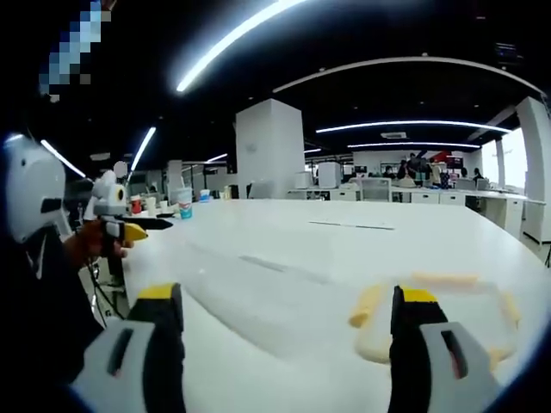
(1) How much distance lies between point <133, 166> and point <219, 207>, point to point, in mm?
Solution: 6551mm
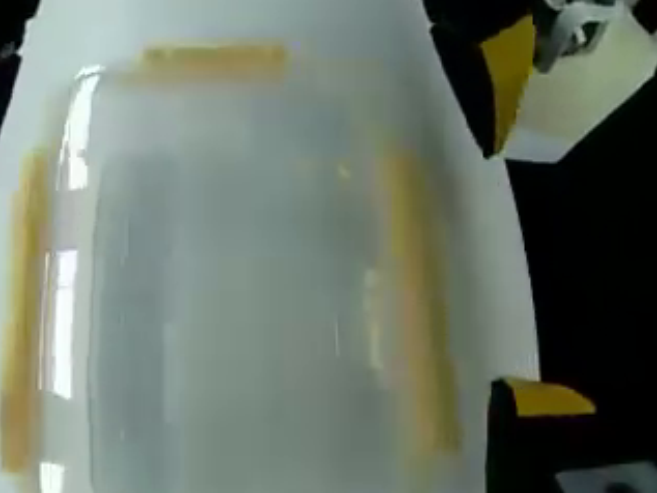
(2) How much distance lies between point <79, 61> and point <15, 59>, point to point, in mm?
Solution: 183mm
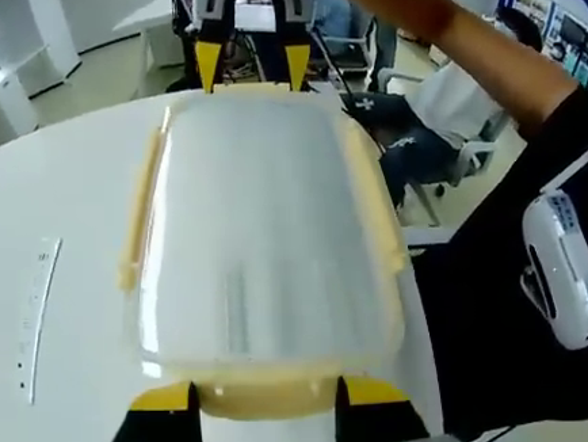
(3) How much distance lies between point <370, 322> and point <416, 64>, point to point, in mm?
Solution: 3689mm
